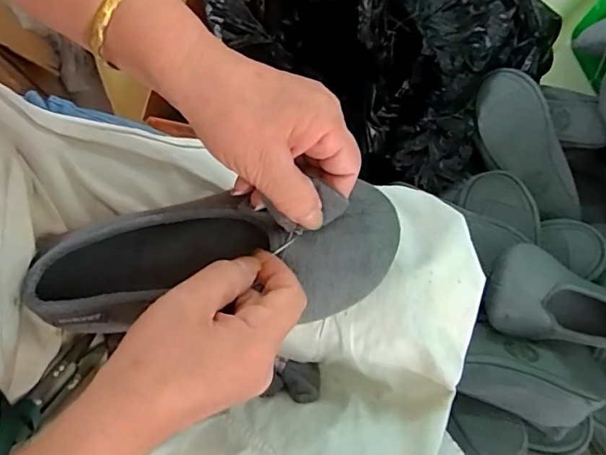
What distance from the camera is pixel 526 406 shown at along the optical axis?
0.51 m

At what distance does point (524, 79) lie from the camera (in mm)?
691

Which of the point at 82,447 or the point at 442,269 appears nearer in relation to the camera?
the point at 82,447

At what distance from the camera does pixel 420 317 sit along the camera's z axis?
364 millimetres

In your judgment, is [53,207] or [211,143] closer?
[211,143]

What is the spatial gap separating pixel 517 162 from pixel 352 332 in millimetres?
444

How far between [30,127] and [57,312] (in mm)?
165

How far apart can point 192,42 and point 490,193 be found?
0.50 meters

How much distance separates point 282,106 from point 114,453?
191mm

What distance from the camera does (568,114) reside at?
709 millimetres

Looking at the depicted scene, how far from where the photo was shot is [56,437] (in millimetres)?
245

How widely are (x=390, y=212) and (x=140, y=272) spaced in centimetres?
16.9

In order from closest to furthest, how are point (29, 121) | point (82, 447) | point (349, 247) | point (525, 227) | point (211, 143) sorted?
point (82, 447) < point (211, 143) < point (349, 247) < point (29, 121) < point (525, 227)

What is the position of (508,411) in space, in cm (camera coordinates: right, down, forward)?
(20.8, 18.6, 52.1)

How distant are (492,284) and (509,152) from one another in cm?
26.4

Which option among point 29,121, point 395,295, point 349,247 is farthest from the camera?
point 29,121

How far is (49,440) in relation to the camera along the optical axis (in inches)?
9.65

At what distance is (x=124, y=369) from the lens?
0.827 feet

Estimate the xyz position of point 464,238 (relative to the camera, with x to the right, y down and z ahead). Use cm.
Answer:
(11.8, 0.8, 37.7)

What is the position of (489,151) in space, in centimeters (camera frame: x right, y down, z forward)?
(25.5, -10.4, 70.5)

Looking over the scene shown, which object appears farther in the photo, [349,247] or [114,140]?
[114,140]

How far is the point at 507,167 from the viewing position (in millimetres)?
699

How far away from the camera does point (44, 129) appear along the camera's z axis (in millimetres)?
393
